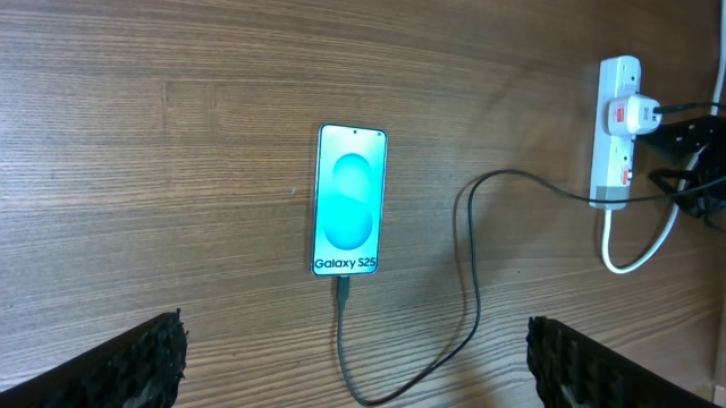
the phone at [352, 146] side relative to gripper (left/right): left
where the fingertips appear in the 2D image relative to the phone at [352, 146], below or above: below
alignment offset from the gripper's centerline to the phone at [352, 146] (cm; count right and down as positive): [-1, 3]
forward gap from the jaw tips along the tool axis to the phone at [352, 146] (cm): 27
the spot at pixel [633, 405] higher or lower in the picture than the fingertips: lower
